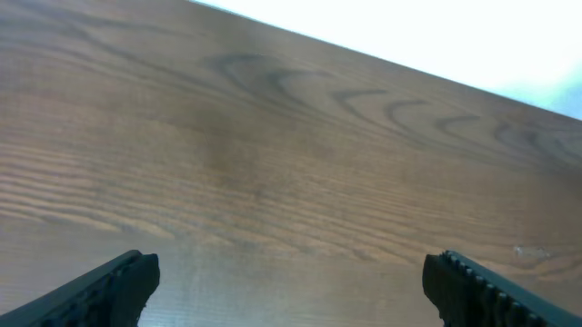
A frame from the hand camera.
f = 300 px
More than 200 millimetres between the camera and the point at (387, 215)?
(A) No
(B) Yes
B
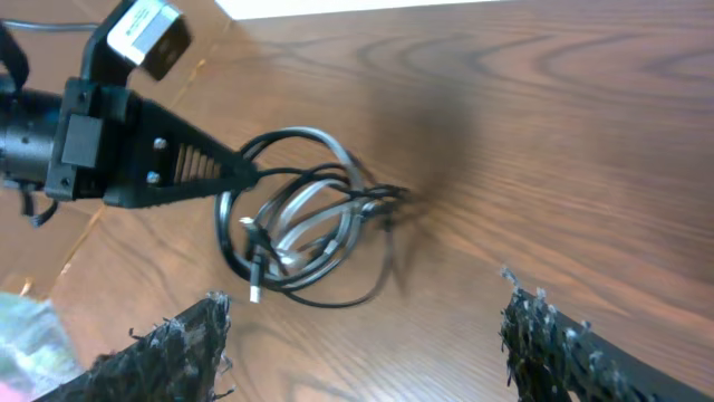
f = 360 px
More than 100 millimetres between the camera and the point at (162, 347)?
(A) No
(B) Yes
A
